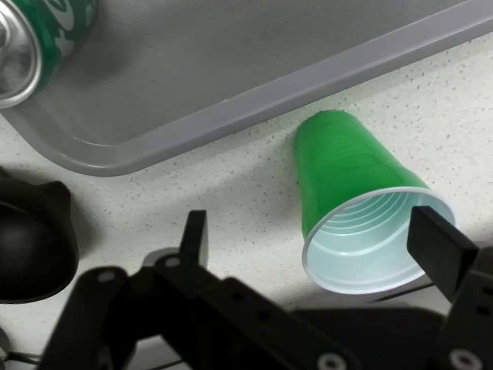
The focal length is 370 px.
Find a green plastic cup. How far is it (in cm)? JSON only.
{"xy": [361, 191], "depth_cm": 20.1}
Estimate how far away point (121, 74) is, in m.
0.26
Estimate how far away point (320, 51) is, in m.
0.26
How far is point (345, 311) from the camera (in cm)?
9.2
